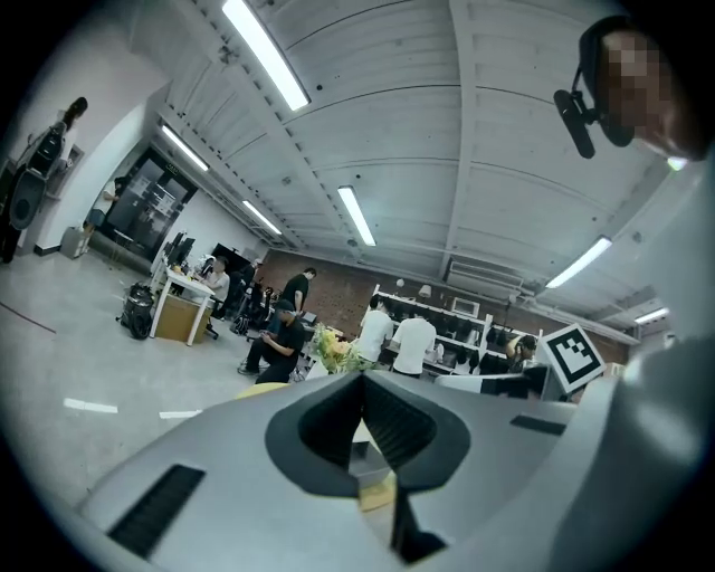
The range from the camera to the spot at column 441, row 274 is 3.20 meters.
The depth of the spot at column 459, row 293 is 3.16 meters.
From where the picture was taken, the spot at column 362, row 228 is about 2.55 meters away.
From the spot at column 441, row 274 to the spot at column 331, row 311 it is 2.64 meters.
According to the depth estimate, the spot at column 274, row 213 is 3.88 meters from the camera.
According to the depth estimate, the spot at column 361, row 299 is 3.92 meters from the camera.
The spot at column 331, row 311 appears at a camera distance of 4.03 meters.
